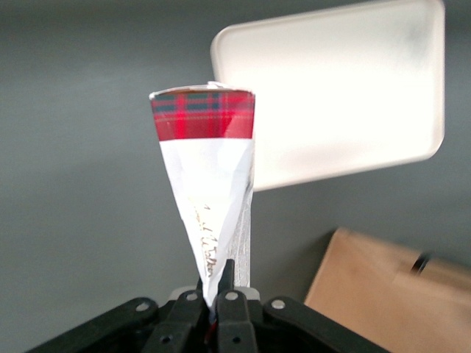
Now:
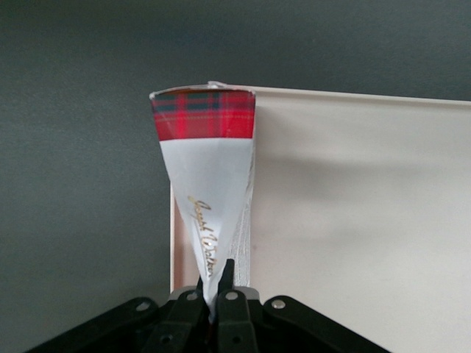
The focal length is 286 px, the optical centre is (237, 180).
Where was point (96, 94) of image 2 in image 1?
[174, 44]
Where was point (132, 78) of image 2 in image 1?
[189, 32]
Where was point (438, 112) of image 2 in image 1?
[350, 12]
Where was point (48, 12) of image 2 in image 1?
[147, 9]
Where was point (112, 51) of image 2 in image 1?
[178, 21]
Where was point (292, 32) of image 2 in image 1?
out of view
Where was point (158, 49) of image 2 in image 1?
[199, 14]
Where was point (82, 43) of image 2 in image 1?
[164, 20]
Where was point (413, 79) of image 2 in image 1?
out of view
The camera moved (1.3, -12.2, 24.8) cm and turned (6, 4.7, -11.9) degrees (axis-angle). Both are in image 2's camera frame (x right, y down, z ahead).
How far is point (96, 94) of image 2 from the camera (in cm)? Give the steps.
Same point in image 1: (174, 44)
Lens distortion: small
With the camera's turn undone = (174, 44) rotated by (-6, -4.7, 11.9) degrees = (178, 65)
Disparity in x = 178 - 96 = 82 px
Pixels from centre = 178 - 237 = -59 px
Depth = (focal length * move right - pixels from centre * move ahead) / disparity = (286 * 1.3 - (-59) * 24.8) / 82 = (371.8 - (-1463.2)) / 82 = 1835 / 82 = 22.4 cm
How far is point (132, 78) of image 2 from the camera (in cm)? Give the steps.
Same point in image 1: (189, 32)
Lens distortion: small
With the camera's turn undone = (189, 32) rotated by (-6, -4.7, 11.9) degrees = (195, 58)
Disparity in x = 195 - 132 = 63 px
Pixels from centre = 195 - 237 = -42 px
Depth = (focal length * move right - pixels from centre * move ahead) / disparity = (286 * 1.3 - (-42) * 24.8) / 63 = (371.8 - (-1041.6)) / 63 = 1413.4 / 63 = 22.4 cm
